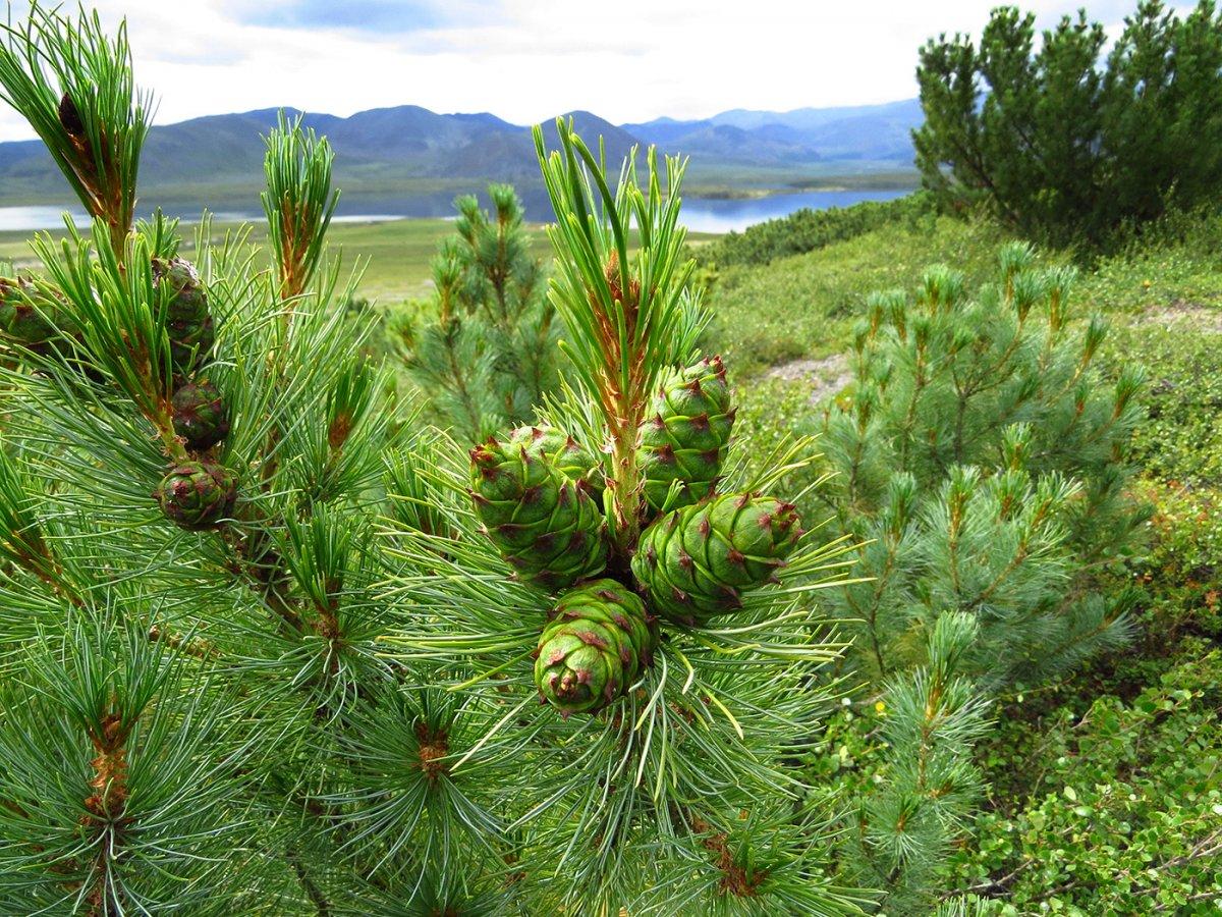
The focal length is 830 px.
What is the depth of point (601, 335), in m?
0.242
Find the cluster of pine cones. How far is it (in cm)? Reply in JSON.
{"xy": [664, 557], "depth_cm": 22.2}
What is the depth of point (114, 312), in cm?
23.4
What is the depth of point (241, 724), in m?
0.281
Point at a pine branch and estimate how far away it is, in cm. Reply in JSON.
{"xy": [618, 295], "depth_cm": 23.5}
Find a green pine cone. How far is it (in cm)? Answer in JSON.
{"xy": [714, 554], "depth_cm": 21.1}
